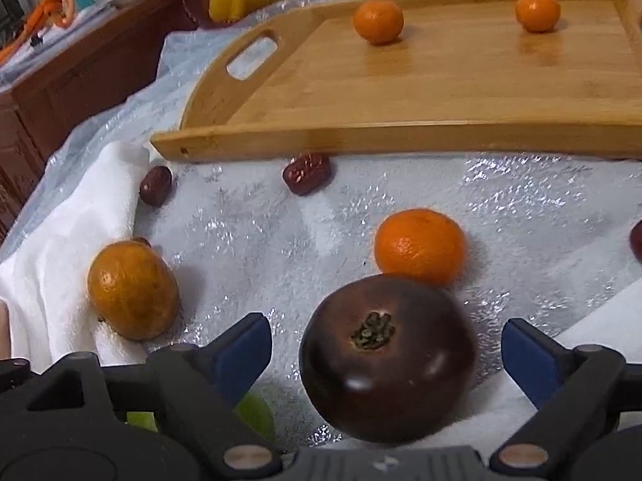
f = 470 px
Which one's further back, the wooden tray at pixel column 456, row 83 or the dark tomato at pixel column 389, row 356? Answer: The wooden tray.
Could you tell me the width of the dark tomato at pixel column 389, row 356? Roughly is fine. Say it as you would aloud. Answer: Two inches.
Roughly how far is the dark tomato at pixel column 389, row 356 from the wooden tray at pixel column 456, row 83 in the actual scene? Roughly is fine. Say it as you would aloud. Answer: Nine inches.
